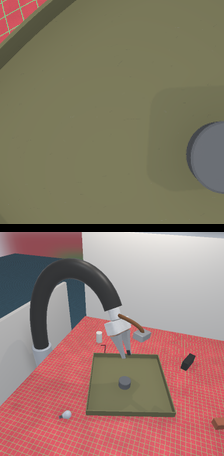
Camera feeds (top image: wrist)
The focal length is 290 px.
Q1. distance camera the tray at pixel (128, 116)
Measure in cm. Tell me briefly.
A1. Depth: 20.9 centimeters.

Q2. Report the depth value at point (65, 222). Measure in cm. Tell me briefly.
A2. Its depth is about 21.1 centimeters.

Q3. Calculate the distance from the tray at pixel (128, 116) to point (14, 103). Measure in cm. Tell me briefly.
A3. 9.1 centimeters or so.

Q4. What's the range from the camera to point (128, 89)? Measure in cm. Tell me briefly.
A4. 21.0 centimeters.

